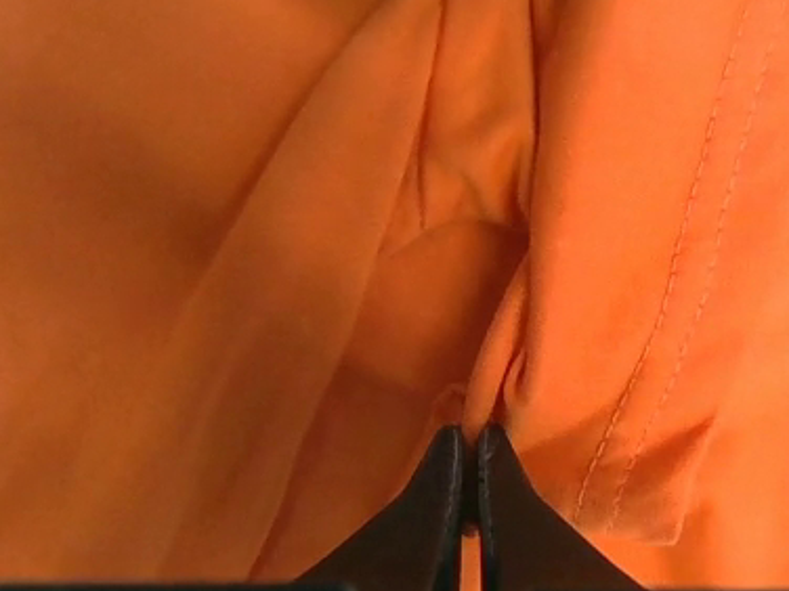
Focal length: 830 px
(1) How far the fingers are from the cloth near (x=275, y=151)?
Solution: 6.1 cm.
